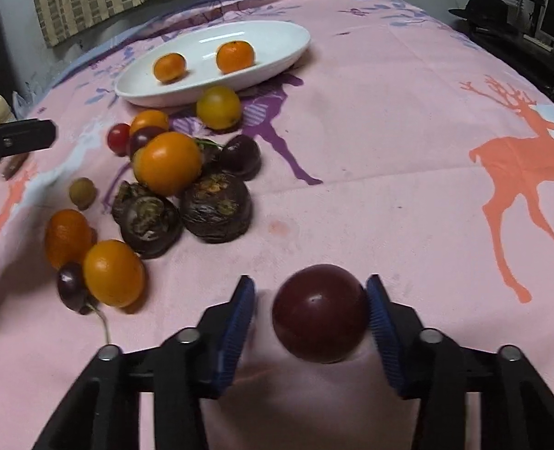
Of the pink tablecloth seen at 400,128 and the dark red plum seen at 319,312, the more distant from the viewpoint is the pink tablecloth.
Point 358,193 is at a depth of 16.5 centimetres.
Straight-line distance, the dark red plum seen at 319,312 to the pink tablecloth seen at 400,128: 16.9 centimetres.
The camera is separated from point 515,266 by 11.6 centimetres.
The real-world distance between point 420,339 and point 412,168 is approximately 13.1 centimetres.
Looking through the camera, point 425,278 is about 12.5 centimetres away.
The distance from the camera to point 412,168 comes out to 17.0 centimetres.
